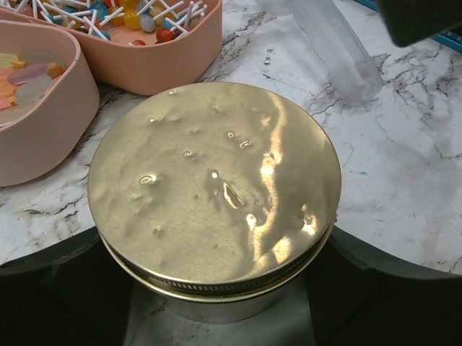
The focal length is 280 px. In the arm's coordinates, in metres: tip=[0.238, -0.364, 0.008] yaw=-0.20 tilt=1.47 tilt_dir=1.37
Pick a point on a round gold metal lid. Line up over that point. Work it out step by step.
Round gold metal lid: at (216, 187)
Where the gripper would land: (220, 212)
Gap right in the image ≈ 0.001 m
Gap up in the image ≈ -0.023 m, ignoring height (the point only appears above the landing spot because of the viewpoint)
Image right, in the arm's axes = (cos(yaw), sin(yaw)) = (cos(-0.20), sin(-0.20)) = (0.980, -0.199)
Image up, in the arm's axes = (-sin(yaw), cos(yaw)) = (0.199, 0.980)
Move = gap right × image right + gap up × image up = 0.001 × (0.980, -0.199) + (-0.023) × (0.199, 0.980) = (-0.004, -0.023) m
Goal = tip + move = (0.238, -0.364) + (-0.004, -0.023) = (0.234, -0.387) m
Length of the move = √((-0.004)² + (-0.023)²) = 0.023 m
Lined up to begin with (within 0.02 m)? 0.023 ≥ 0.02, so no
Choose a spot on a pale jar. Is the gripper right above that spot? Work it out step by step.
Pale jar: at (216, 317)
Where the gripper would land: (220, 212)
Gap right in the image ≈ 0.000 m
Gap up in the image ≈ -0.052 m
Image right, in the arm's axes = (cos(yaw), sin(yaw)) = (cos(-0.20), sin(-0.20)) = (0.980, -0.199)
Image up, in the arm's axes = (-sin(yaw), cos(yaw)) = (0.199, 0.980)
Move = gap right × image right + gap up × image up = 0.000 × (0.980, -0.199) + (-0.052) × (0.199, 0.980) = (-0.010, -0.051) m
Goal = tip + move = (0.238, -0.364) + (-0.010, -0.051) = (0.228, -0.415) m
Length of the move = √((-0.010)² + (-0.051)²) = 0.052 m
Lined up (within 0.02 m)? 0.052 ≥ 0.02, so no
